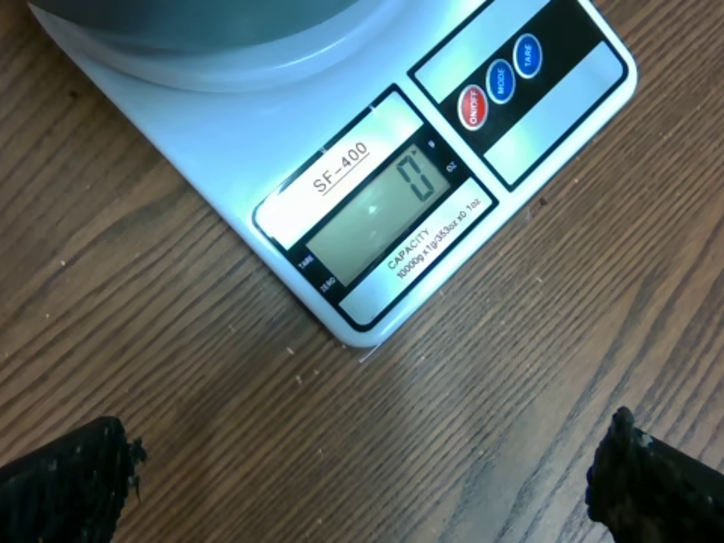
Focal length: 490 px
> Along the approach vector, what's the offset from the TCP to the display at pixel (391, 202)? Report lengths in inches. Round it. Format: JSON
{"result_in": 4}
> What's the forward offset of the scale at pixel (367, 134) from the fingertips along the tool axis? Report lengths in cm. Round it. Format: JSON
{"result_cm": 10}
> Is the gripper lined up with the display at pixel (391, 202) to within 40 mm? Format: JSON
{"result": true}
